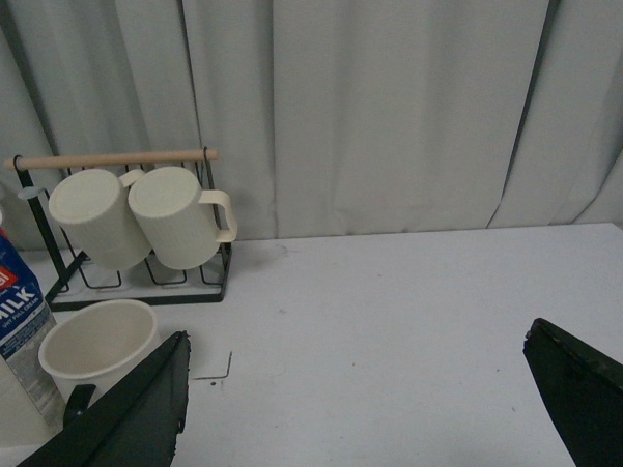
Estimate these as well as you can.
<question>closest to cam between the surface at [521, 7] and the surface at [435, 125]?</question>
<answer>Should be the surface at [521, 7].</answer>
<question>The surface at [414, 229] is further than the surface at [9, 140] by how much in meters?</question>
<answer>The surface at [414, 229] is 0.124 m farther back.</answer>
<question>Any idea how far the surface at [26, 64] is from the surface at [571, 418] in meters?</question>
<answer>Somewhere around 0.619 m.</answer>
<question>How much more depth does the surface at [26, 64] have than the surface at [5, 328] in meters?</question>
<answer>My estimate is 0.189 m.</answer>
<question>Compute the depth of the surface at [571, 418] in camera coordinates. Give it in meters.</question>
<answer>0.084 m or so.</answer>
